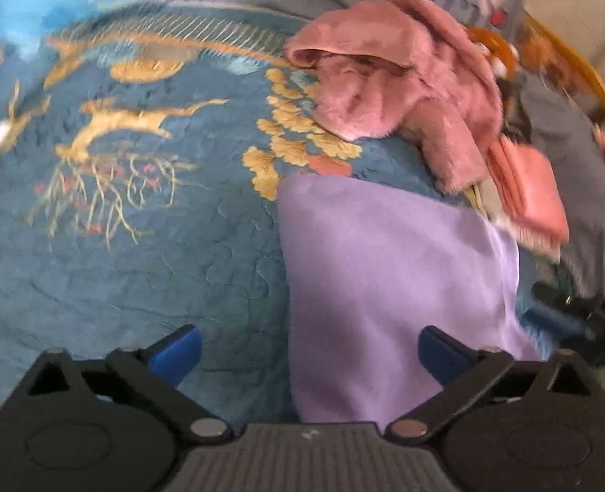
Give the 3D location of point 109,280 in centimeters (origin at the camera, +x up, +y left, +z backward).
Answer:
(-2.6, 14.3, -22.4)

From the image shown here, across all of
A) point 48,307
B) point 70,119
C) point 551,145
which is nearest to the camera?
point 48,307

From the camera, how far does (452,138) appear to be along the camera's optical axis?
388 millimetres

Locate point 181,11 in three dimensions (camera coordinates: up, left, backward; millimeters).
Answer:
(429, 225, -489)

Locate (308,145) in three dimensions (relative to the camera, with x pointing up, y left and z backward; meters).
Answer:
(0.113, -0.007, -0.373)

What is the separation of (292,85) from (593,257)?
1.808ft

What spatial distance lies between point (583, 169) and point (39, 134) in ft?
2.65

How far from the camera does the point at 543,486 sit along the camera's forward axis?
35 millimetres

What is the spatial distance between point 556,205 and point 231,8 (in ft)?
2.17

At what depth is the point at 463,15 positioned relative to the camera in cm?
58.1

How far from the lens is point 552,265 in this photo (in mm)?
431

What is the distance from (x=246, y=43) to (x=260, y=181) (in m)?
0.31

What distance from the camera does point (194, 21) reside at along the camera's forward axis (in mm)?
478

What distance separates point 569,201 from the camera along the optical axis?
1.515 feet

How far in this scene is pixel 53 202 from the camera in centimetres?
23.6

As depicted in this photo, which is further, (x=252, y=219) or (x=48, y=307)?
(x=252, y=219)

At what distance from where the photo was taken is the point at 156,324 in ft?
0.72

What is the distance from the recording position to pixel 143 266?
240 millimetres

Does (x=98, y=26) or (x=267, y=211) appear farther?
(x=98, y=26)

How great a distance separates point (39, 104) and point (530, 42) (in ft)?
3.20

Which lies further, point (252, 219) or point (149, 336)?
point (252, 219)

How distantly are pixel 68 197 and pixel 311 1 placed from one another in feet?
1.91

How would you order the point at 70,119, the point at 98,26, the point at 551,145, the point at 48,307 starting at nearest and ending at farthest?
the point at 48,307 < the point at 70,119 < the point at 98,26 < the point at 551,145
